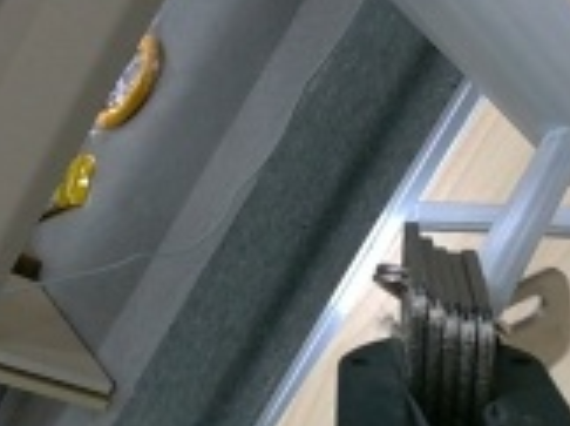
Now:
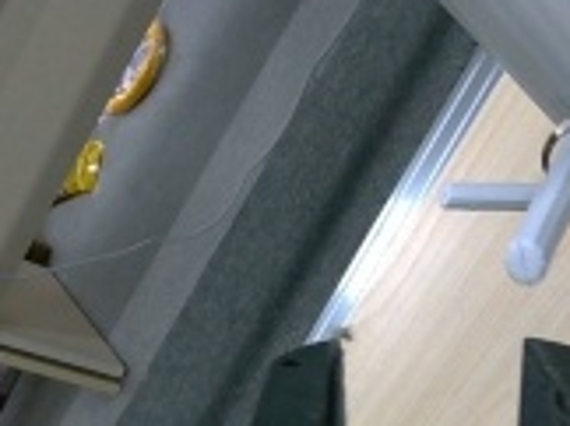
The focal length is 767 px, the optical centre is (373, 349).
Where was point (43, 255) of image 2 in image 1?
[33, 269]
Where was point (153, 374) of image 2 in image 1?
[140, 391]
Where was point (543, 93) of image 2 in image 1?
[517, 109]
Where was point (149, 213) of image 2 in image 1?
[139, 227]
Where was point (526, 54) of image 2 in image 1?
[492, 61]
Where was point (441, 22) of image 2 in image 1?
[434, 40]
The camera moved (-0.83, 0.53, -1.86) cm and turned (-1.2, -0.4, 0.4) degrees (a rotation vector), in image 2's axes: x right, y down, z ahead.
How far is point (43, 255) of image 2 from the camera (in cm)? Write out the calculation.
In image 1: (33, 269)
Lens distortion: small
Corrected for the turn = (33, 269) rotated by (1.2, 0.4, -0.4) degrees = (38, 255)
Disparity in x = 38 - 43 = -5 px, too small to triangulate
Estimated depth ≈ 232.5 cm
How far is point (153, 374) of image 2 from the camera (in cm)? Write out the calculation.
In image 1: (140, 391)
Lens distortion: small
Corrected for the turn = (140, 391) rotated by (1.2, 0.4, -0.4) degrees = (146, 376)
Disparity in x = 146 - 153 = -7 px, too small to triangulate
Estimated depth ≈ 179.9 cm
